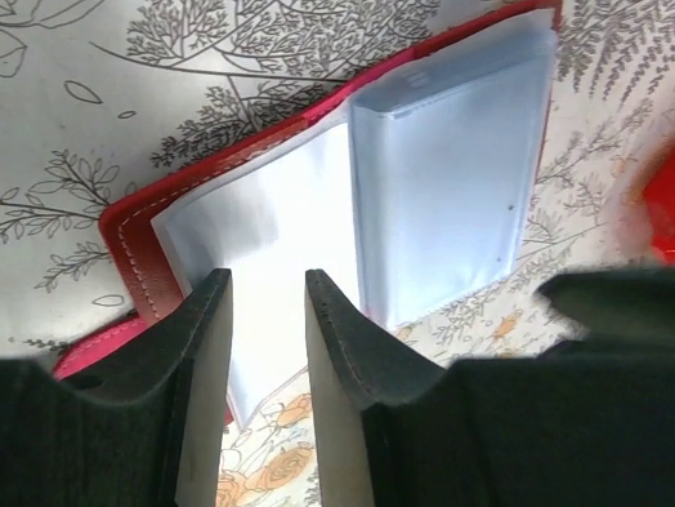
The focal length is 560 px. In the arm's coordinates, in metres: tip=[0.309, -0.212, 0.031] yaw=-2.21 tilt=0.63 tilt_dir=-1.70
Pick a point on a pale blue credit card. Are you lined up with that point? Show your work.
Pale blue credit card: at (451, 185)
Going straight down, the gripper lands at: (244, 245)
Error right in the picture ≈ 0.067 m
Error up in the picture ≈ 0.006 m
Picture right, in the arm's axes = (cos(yaw), sin(yaw)) = (cos(-2.21), sin(-2.21)) = (-0.597, -0.803)
Picture up, in the arm's axes = (-sin(yaw), cos(yaw)) = (0.803, -0.597)
Move = error right × picture right + error up × picture up = 0.067 × (-0.597, -0.803) + 0.006 × (0.803, -0.597) = (-0.035, -0.057) m
Target = tip + move = (0.309, -0.212) + (-0.035, -0.057) = (0.274, -0.269) m
Length of the move = √((-0.035)² + (-0.057)²) = 0.067 m
Lined up (within 0.02 m)? 0.067 ≥ 0.02, so no
